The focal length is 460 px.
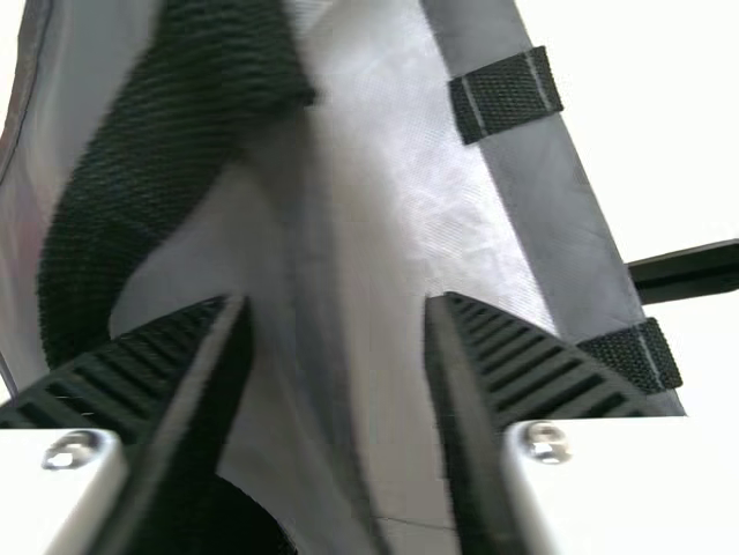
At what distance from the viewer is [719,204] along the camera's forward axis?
1.181 feet

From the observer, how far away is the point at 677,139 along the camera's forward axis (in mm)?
369

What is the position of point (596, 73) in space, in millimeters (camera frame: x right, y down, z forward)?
(200, -180, 398)

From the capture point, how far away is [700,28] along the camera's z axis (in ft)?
1.101

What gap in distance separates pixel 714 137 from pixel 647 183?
0.192 ft

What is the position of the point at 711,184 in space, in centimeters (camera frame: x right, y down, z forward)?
(27.4, -7.4, 36.0)

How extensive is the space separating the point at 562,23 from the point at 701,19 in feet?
0.353

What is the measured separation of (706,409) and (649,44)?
32.9cm

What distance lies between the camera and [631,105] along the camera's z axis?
0.386 meters

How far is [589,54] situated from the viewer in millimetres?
397

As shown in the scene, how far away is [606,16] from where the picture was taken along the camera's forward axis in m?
0.377

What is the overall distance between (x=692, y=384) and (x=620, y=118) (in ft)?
0.834

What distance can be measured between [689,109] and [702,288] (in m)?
0.148

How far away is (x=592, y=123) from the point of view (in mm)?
413

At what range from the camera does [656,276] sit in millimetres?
407

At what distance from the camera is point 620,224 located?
42.4 centimetres

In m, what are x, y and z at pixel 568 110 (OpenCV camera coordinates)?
(0.187, -0.157, 0.425)
